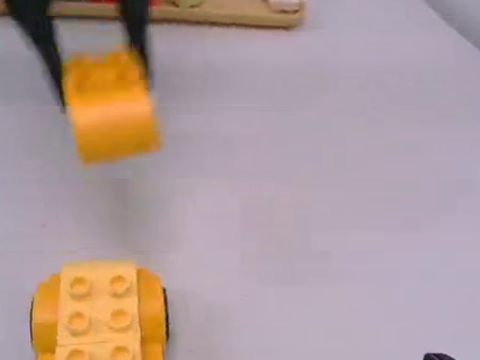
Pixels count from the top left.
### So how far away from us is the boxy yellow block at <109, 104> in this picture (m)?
That's 0.17 metres.

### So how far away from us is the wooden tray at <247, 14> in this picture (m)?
That's 0.44 metres.

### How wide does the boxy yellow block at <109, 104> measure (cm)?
Probably around 3 centimetres.

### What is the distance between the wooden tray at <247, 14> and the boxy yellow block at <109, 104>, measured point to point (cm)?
Roughly 32 centimetres in a straight line.

